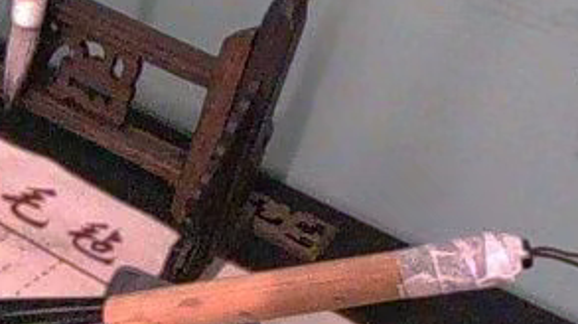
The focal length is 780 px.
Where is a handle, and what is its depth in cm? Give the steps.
Position in the image: (488, 259)
Endpoints: (103, 319), (528, 254)
Span in pixels = sqrt((528 - 103)^2 + (319 - 254)^2) = 430 px
Actual span: about 11.6 cm
Depth = focal length * actual span / span in pixels = 780 * 11.6 / 430 = 21.0 cm
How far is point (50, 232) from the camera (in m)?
0.346
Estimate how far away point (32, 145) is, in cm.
39.6
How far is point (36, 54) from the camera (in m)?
0.322
